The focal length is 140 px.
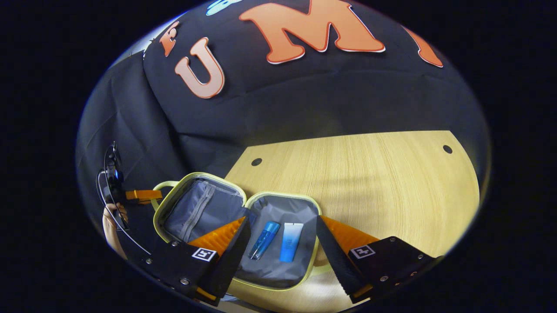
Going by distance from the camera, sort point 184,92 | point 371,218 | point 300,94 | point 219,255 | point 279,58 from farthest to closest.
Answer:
point 184,92
point 300,94
point 279,58
point 371,218
point 219,255

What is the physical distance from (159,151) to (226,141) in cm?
44.6

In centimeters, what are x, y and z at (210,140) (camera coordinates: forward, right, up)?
(81.5, -43.7, 14.6)

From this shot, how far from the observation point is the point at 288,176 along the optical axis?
506 millimetres

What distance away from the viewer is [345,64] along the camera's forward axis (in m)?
0.281

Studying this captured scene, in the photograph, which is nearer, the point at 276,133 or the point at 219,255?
the point at 219,255

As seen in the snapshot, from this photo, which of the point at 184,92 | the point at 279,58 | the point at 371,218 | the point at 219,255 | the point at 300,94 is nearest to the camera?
the point at 219,255

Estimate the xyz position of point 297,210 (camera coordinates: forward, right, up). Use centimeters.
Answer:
(33.8, 4.9, -14.6)

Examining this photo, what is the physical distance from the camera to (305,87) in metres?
0.396

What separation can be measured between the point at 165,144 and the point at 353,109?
3.317 ft

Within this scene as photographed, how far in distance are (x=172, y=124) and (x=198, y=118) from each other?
0.324 metres

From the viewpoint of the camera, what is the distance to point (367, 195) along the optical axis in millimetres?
316

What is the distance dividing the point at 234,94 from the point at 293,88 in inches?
9.36

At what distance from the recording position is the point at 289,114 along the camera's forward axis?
0.522m

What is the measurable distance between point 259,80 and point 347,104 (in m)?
0.319

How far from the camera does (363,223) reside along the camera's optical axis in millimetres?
263

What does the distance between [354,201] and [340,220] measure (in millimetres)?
72

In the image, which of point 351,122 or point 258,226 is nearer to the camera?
point 258,226

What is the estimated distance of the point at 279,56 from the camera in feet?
1.035

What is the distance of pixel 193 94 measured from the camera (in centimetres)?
51.4

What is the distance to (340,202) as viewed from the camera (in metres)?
0.341

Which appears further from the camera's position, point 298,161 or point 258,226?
point 298,161

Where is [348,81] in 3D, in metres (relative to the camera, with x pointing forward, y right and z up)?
(0.327, 0.215, 0.279)
